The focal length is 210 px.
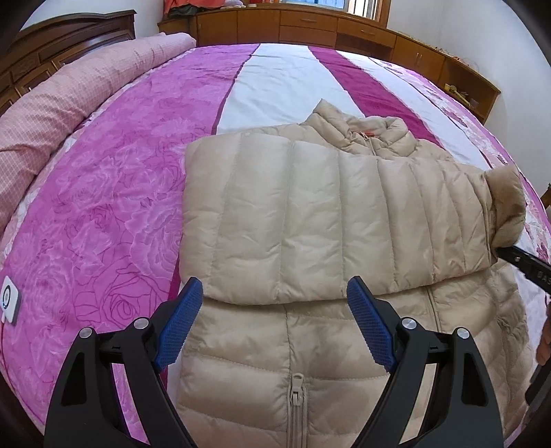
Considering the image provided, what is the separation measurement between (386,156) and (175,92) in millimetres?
504

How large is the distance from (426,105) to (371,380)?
0.757 meters

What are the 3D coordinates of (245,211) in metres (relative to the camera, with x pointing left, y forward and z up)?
(0.023, 0.168, 0.011)

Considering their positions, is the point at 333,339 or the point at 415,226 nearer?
the point at 333,339

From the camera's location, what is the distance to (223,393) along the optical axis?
110 mm

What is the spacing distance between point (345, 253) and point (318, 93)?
16.16 inches

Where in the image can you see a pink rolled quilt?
(69,100)

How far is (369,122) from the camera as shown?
30.3 centimetres

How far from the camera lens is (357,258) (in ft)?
0.520

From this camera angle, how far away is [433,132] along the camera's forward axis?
36.6 centimetres

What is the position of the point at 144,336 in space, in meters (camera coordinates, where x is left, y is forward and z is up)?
(0.049, 0.062, -0.042)

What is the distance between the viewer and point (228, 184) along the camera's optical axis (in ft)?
0.585

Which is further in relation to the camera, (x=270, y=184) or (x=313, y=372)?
(x=270, y=184)

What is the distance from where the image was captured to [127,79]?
0.521 meters

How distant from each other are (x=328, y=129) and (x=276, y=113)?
0.400 feet

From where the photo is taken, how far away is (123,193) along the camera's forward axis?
0.779 feet

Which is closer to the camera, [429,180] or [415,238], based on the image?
[415,238]

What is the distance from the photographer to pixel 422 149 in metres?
0.268
